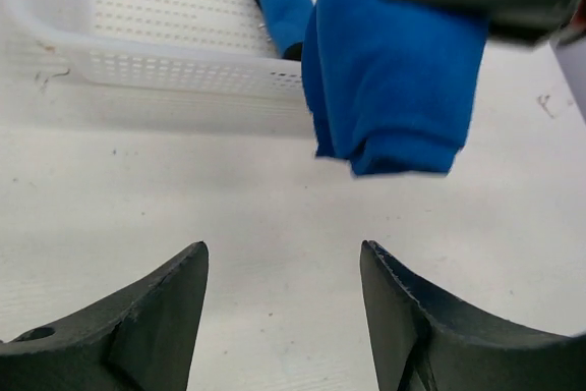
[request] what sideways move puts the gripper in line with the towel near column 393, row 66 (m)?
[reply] That's 0.047m to the right.
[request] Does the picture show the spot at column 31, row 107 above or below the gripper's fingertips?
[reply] In the picture, the spot at column 31, row 107 is above the gripper's fingertips.
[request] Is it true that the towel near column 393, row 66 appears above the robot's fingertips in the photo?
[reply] Yes.
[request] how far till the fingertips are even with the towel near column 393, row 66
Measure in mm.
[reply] I'd say 71mm.
